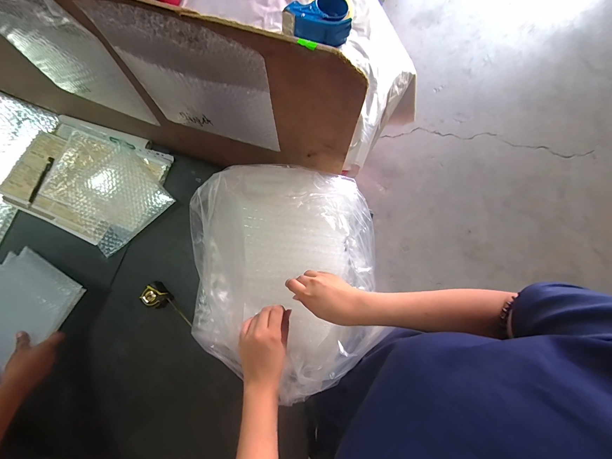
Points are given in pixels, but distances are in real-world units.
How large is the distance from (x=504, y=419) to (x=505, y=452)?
1.9cm

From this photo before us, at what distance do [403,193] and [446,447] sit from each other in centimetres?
140.1

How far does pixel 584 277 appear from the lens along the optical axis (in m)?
1.35

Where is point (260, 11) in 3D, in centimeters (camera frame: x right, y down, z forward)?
(-11.3, -54.3, 64.2)

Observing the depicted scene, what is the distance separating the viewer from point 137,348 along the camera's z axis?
0.66 meters

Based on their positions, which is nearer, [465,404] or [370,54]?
[465,404]

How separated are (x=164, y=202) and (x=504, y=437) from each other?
0.78 m

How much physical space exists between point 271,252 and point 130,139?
23.38 inches

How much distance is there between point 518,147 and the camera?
1.53m

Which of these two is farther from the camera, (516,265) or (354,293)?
(516,265)

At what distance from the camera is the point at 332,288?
0.40 m

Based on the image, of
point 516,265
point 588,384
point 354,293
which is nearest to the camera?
point 588,384

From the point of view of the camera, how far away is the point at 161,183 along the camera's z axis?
734 mm

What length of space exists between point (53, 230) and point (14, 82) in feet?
1.36

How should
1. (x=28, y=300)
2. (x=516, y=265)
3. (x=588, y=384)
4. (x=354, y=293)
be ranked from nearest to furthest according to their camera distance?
(x=588, y=384)
(x=354, y=293)
(x=28, y=300)
(x=516, y=265)

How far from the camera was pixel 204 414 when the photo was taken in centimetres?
64.3

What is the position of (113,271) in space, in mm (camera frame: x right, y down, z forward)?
(-508, 110, 678)

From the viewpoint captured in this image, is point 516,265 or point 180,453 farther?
point 516,265

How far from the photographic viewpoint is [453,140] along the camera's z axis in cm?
149.4

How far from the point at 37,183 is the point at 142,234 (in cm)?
34.6

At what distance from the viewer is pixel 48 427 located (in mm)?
578

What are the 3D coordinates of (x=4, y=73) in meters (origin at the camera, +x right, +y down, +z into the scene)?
(-0.799, -0.413, 0.682)

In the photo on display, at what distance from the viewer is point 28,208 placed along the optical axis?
71.9cm
